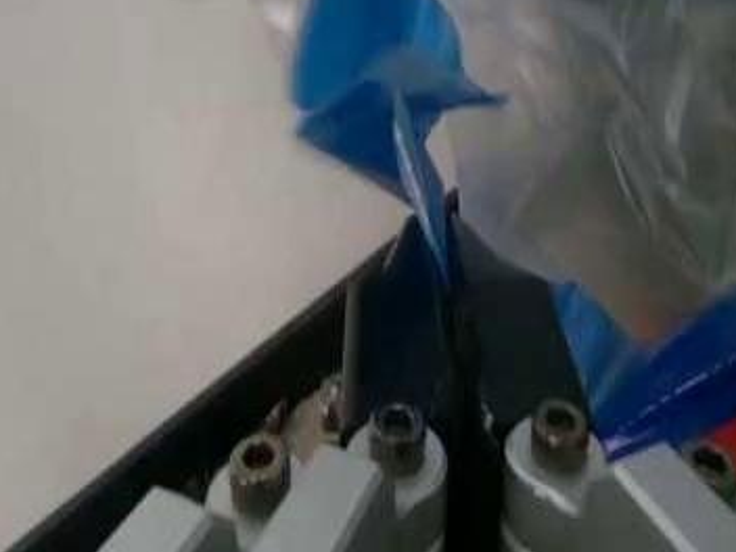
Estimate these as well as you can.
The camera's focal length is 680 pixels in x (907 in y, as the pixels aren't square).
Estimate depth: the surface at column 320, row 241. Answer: 47.4 cm.
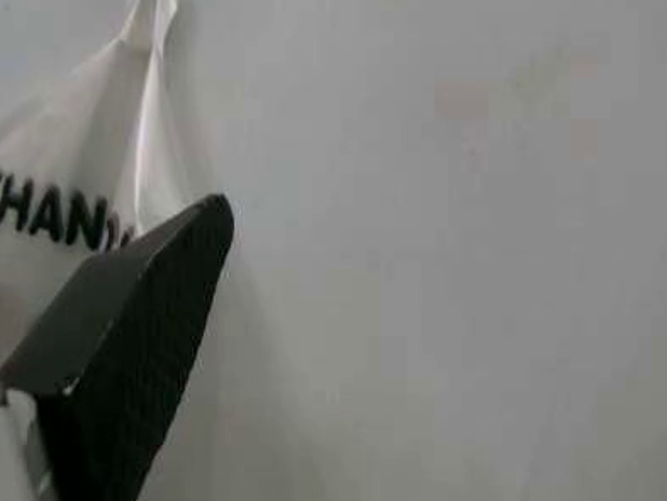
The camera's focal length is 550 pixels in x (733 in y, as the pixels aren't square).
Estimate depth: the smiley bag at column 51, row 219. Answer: 47.4 cm.
